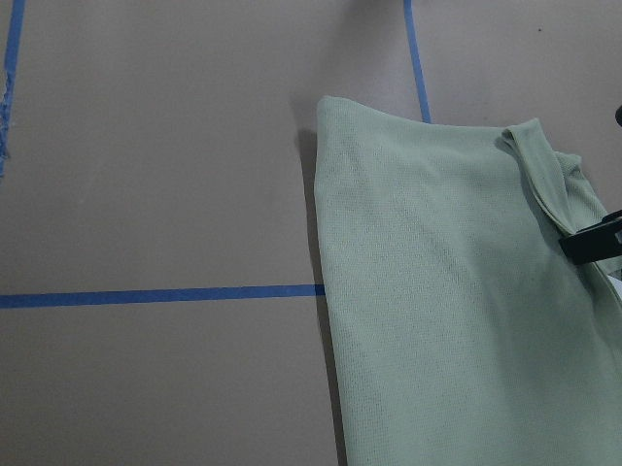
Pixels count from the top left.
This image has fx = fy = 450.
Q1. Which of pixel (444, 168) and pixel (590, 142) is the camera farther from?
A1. pixel (590, 142)

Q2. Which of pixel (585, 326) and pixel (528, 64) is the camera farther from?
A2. pixel (528, 64)

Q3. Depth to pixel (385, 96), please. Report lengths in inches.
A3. 18.9 inches

